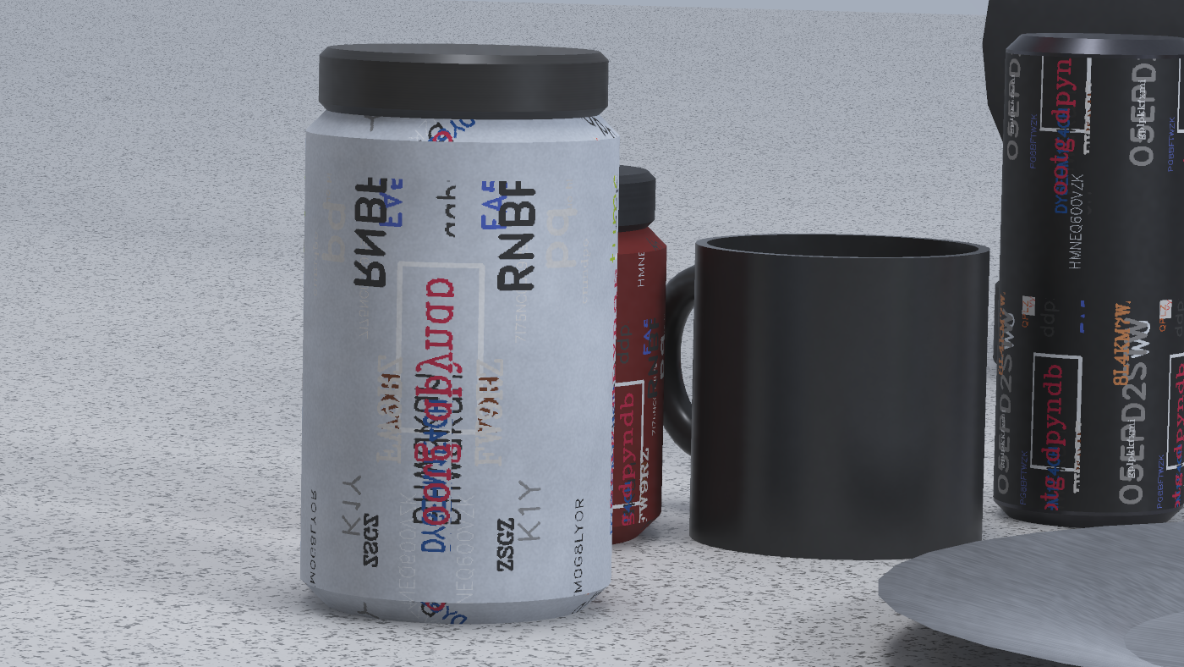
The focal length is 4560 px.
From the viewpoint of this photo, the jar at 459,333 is 1.1 m away.
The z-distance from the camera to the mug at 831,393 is 1.2 m.
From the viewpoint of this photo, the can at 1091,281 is 1.2 m away.
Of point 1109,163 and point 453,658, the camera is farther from point 1109,163.
